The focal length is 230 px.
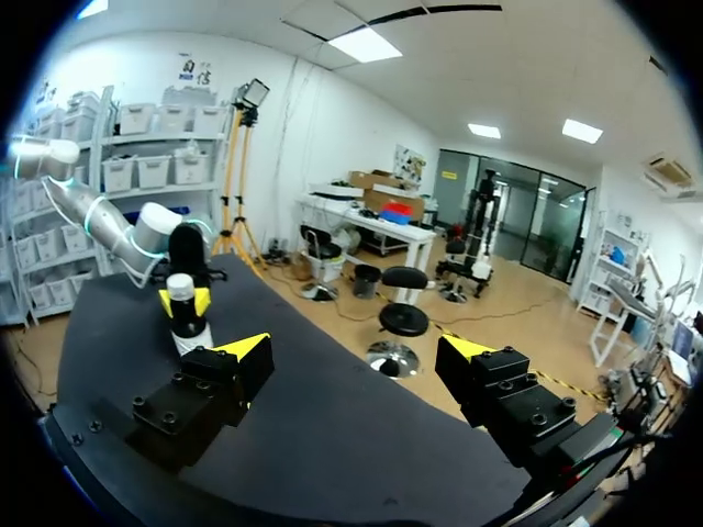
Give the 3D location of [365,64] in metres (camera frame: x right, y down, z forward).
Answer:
(0.106, -2.441, 2.133)

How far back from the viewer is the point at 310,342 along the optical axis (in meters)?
0.474

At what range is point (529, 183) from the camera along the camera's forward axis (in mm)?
4019

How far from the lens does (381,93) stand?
3053 millimetres

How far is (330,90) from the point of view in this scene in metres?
2.521

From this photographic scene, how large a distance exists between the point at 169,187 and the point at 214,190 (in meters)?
0.577

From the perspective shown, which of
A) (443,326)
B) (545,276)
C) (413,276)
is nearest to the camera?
(413,276)

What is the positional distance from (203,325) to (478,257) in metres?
3.224

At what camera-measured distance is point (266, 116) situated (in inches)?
82.46

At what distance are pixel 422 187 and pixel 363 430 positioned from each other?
554.5 cm

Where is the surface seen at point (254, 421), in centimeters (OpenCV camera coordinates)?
(-15.7, 24.7, 26.5)

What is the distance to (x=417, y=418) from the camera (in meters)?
0.308

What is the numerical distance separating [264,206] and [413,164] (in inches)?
133.98

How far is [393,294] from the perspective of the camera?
7.906 ft

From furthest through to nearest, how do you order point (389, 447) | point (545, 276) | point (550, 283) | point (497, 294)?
point (545, 276)
point (550, 283)
point (497, 294)
point (389, 447)

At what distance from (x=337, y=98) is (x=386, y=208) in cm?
189.4

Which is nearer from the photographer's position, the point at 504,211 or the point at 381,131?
the point at 381,131

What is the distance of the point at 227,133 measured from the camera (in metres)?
1.499

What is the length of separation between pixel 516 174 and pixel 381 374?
572.6 cm

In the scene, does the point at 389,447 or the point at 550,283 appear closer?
the point at 389,447

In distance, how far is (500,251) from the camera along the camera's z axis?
15.834 feet

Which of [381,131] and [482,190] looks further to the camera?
[381,131]

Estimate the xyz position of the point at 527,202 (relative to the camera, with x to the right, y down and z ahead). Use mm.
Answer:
(3931, -1309, 4149)
